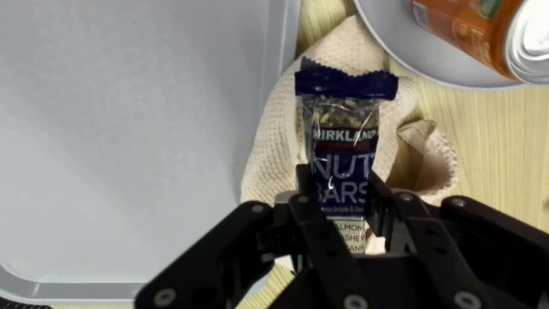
- Distance of the spot at pixel (172, 65) relative to the spot at pixel (158, 235) in millimeters? Roughly is fine. Just the number.
= 183
- i need the depth for the spot at pixel (351, 26)
Give it in millimeters. Roughly is fine. Just the number.
= 217
- Guess how far the spot at pixel (390, 267) is from the lens. Give it in millimeters. Roughly is fine. Just the number.
= 90
- How far is the spot at pixel (158, 235) from me, looking through this camera in millimeters? Roughly is fine. Just the number.
= 324
